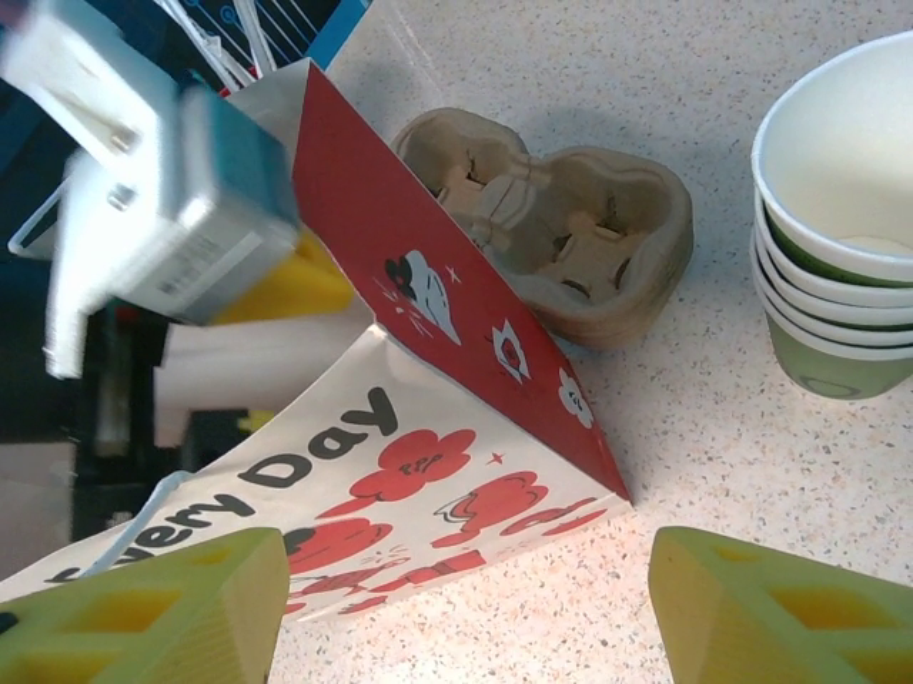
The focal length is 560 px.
What's the left-right separation from the fingertips to the cardboard cup carrier seen at (557, 228) (m)? Answer in JSON. Use signs: + is left. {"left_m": -0.060}
The bag seen at (428, 472), relative to the gripper: left side or right side? Answer in JSON. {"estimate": "left"}
How far back from the lens is the bag seen at (428, 472) (m)? Answer in JSON. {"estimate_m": 0.182}
After going 0.6 m forward, am I still short of the cardboard cup carrier seen at (557, 228)? Answer in JSON. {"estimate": false}
